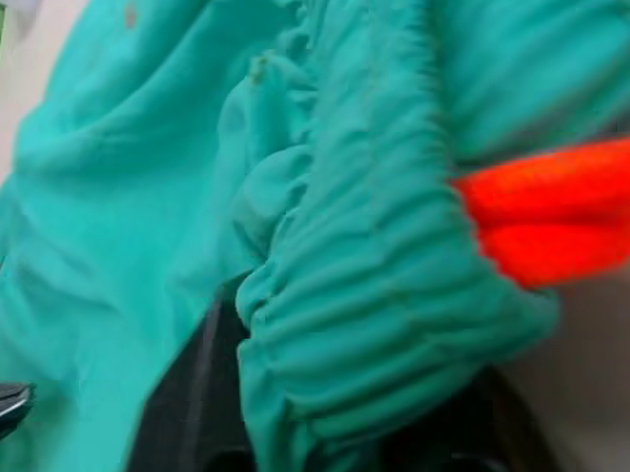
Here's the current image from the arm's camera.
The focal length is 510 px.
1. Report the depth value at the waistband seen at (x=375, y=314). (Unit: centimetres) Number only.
5.6
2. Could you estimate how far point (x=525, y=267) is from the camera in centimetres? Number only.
5.5
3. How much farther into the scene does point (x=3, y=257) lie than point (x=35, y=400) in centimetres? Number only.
5.2
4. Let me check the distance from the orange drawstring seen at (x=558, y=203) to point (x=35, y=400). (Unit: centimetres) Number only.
18.1
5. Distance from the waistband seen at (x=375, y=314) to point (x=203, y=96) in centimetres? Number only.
8.2
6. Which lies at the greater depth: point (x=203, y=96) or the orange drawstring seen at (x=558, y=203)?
point (x=203, y=96)
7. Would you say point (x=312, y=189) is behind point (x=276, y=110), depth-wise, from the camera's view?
no
